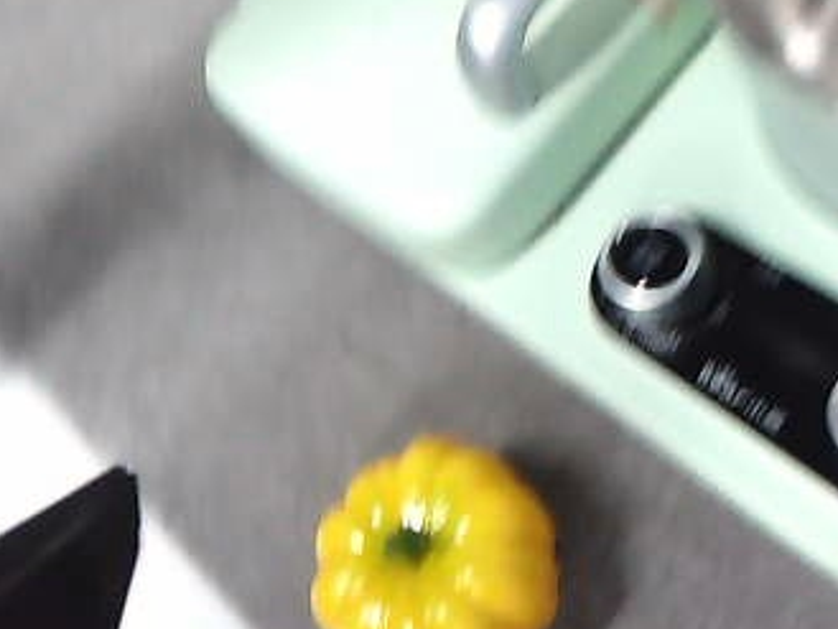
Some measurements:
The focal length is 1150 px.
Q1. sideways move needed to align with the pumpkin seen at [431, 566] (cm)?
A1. Close to 2.0 cm to the left.

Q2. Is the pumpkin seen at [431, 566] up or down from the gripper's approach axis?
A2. It's down.

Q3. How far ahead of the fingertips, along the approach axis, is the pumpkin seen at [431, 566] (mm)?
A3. Estimated 192 mm.

